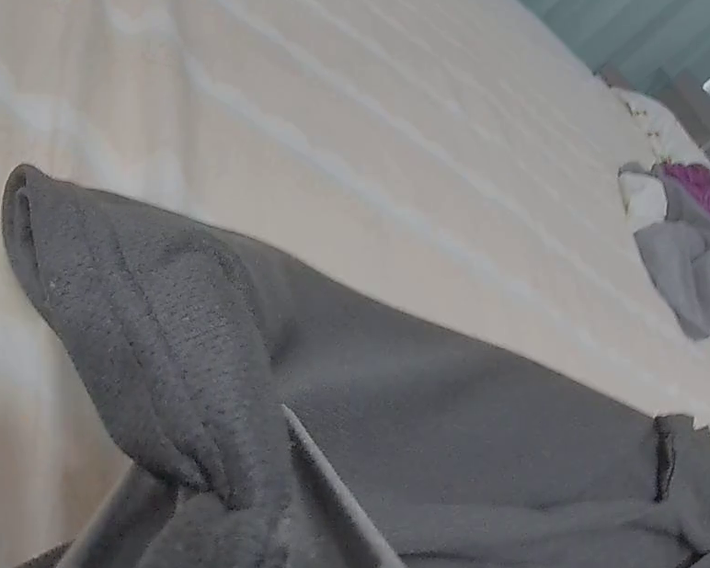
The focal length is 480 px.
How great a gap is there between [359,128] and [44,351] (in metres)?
0.207

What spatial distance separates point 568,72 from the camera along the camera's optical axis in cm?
95.7

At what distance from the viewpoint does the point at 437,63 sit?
0.405 meters

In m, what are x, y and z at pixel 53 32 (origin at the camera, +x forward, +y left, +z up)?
(0.142, 0.115, 0.095)

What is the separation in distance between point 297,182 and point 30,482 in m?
0.156

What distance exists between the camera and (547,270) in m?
0.350

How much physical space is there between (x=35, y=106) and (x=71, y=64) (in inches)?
1.06

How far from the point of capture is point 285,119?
0.728ft

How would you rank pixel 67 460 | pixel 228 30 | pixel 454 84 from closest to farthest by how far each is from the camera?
pixel 67 460 < pixel 228 30 < pixel 454 84

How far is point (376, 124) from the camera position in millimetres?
279

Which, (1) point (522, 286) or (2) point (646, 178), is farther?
(2) point (646, 178)

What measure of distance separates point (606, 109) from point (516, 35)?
38.7cm

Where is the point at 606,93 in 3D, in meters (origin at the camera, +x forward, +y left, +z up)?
(1.250, -0.736, 0.492)

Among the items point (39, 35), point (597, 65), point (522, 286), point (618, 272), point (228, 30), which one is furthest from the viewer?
point (597, 65)

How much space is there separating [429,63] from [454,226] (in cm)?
18.9

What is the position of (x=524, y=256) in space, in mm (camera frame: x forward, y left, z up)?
(334, -117, 15)

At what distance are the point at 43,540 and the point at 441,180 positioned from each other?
27.5 cm

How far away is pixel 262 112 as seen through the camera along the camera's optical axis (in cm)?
21.3

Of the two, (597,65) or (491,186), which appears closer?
(491,186)

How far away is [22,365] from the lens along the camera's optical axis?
0.340 ft

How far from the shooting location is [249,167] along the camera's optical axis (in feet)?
0.632

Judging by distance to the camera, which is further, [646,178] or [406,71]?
[646,178]

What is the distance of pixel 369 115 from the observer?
27.9cm
